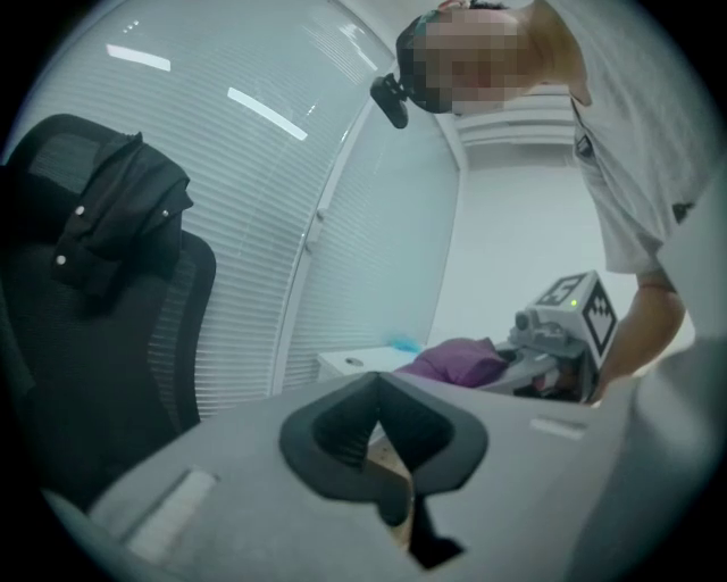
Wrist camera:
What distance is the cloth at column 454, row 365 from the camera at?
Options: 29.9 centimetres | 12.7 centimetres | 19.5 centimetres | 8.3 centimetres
12.7 centimetres

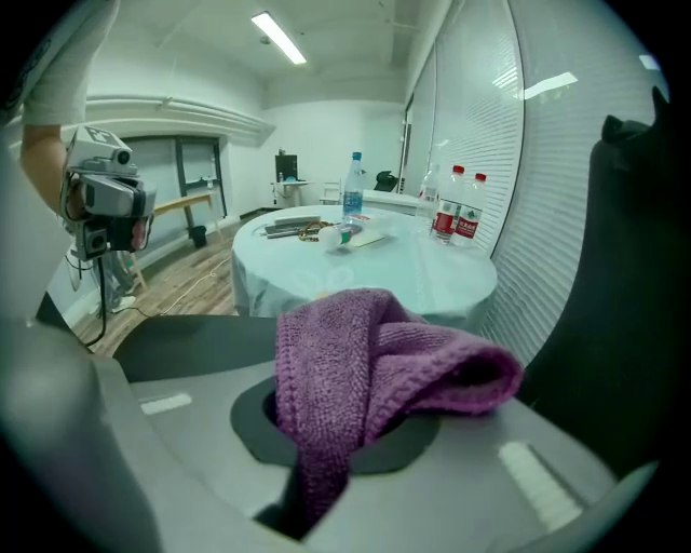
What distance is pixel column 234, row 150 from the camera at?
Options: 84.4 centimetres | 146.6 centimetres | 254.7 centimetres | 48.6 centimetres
254.7 centimetres

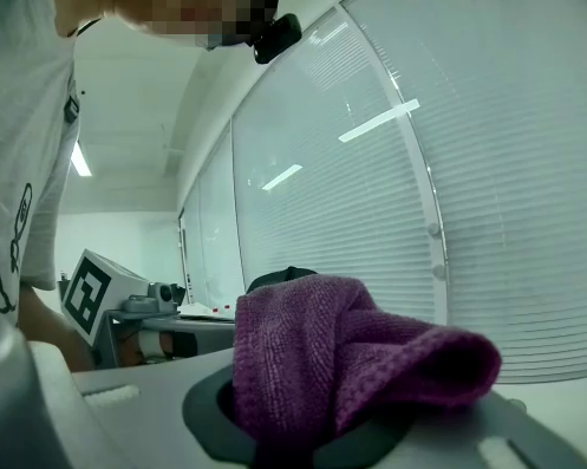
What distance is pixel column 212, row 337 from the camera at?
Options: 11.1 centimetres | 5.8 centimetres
11.1 centimetres

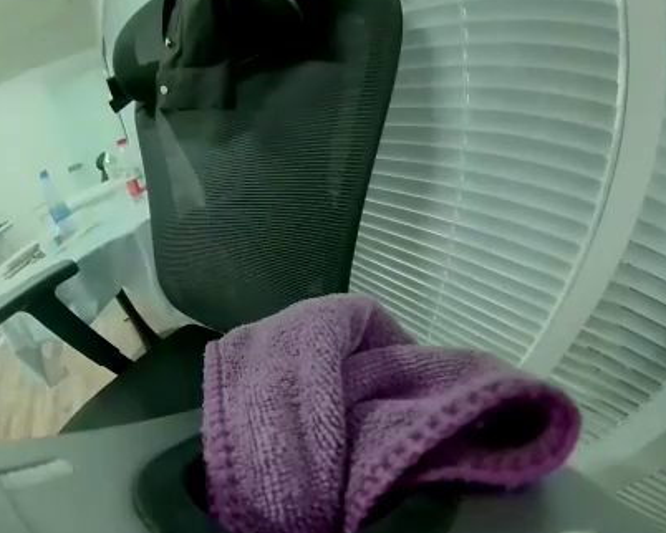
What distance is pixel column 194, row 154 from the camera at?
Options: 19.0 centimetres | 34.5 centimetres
34.5 centimetres

